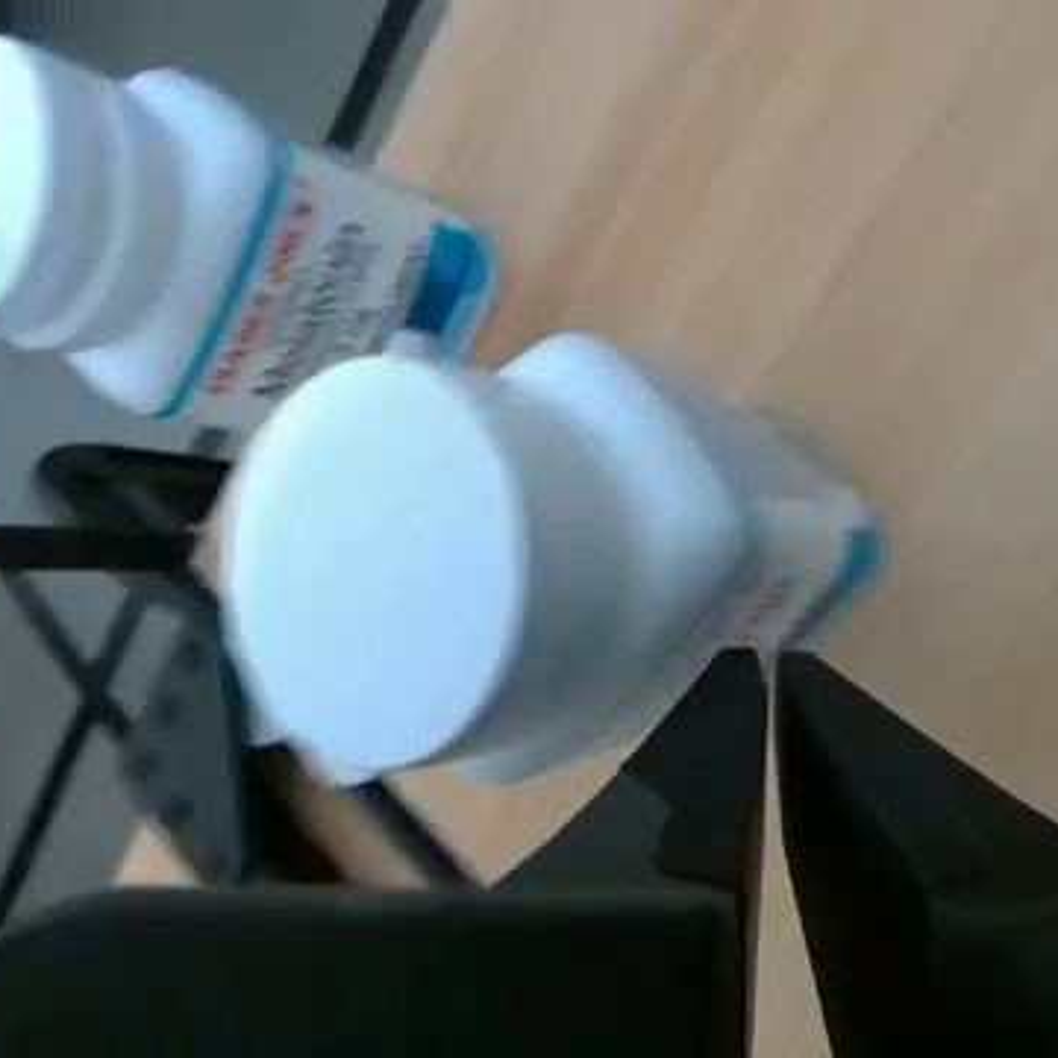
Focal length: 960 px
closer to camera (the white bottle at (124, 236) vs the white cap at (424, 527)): The white cap
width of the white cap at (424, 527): 1.6 in
